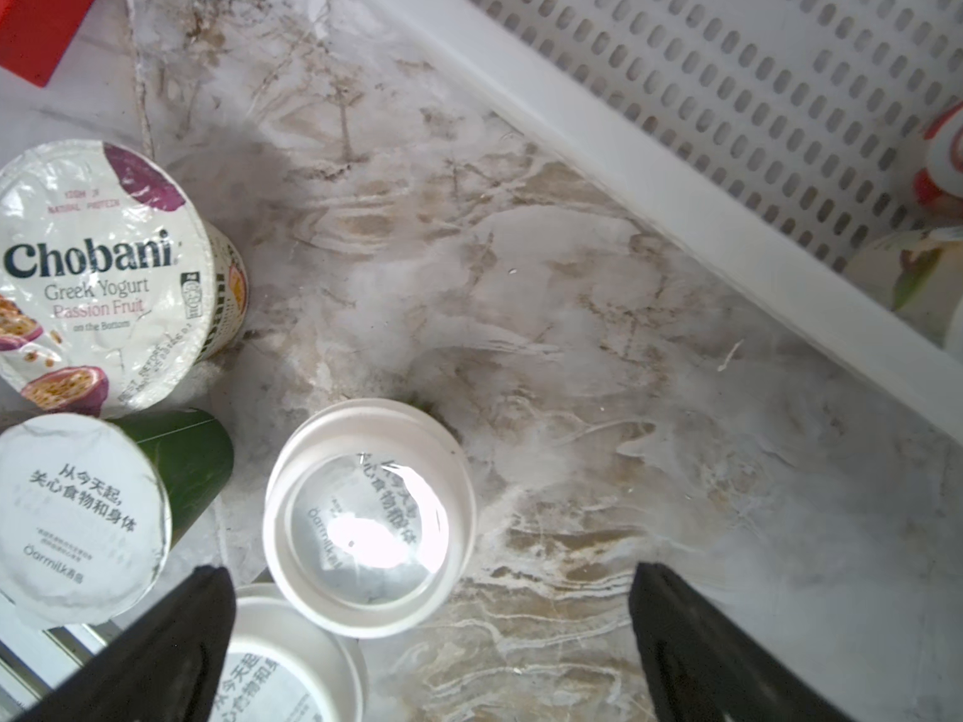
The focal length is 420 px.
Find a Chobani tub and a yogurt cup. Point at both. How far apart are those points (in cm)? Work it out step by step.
Chobani tub: at (105, 285), depth ≈ 15.8 cm
Yogurt cup: at (89, 492), depth ≈ 15.1 cm
Offset in the image plane ≈ 7.0 cm
Depth offset = 15.8 - 15.1 = 0.7 cm
Total distance = √(offset in the image plane² + depth offset²) = √(7.0² + 0.7²) = 7.0 cm
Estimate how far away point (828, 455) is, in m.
0.204
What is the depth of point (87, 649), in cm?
22.4
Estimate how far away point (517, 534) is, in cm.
21.2
